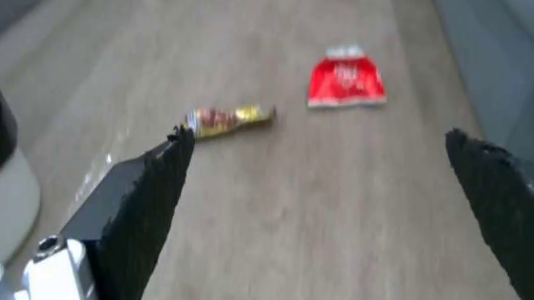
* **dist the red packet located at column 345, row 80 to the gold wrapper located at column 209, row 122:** 0.285 meters.
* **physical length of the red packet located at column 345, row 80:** 0.145 meters.
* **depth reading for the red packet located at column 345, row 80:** 0.647 meters.
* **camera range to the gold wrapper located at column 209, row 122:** 0.617 meters.
